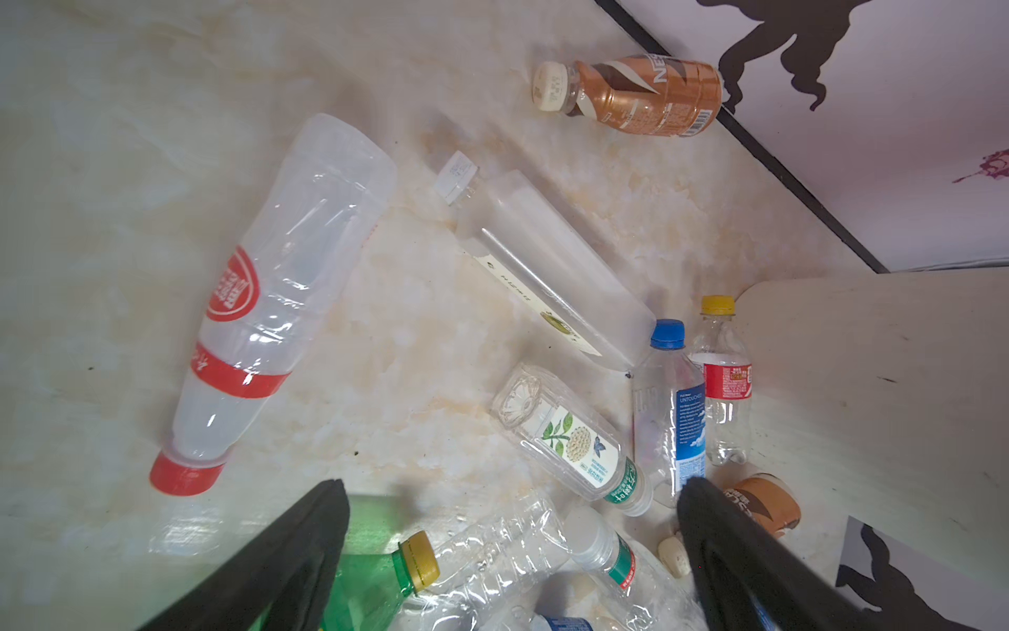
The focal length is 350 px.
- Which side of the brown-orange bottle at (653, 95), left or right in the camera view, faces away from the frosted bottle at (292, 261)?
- right
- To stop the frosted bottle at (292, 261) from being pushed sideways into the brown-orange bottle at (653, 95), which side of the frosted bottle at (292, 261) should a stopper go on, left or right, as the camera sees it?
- right
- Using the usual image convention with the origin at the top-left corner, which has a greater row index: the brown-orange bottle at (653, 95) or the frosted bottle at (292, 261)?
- the frosted bottle
